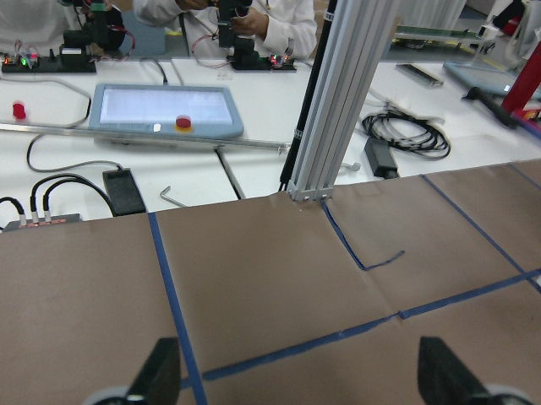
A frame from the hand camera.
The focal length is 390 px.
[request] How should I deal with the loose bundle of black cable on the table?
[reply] Gather it into a neat coil and secure it with a tie, without bending it sharply.
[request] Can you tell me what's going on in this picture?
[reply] A workbench partly covered in brown paper marked with blue tape has cables, electronics and a metal post on it, while someone in a white top handles a black device at the back.
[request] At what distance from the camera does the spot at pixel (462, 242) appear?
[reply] approximately 60cm
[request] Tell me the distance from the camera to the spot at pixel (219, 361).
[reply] approximately 39cm
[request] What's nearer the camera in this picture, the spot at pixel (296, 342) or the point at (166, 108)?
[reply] the spot at pixel (296, 342)
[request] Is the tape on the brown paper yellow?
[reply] No, the tape on the brown paper is blue.
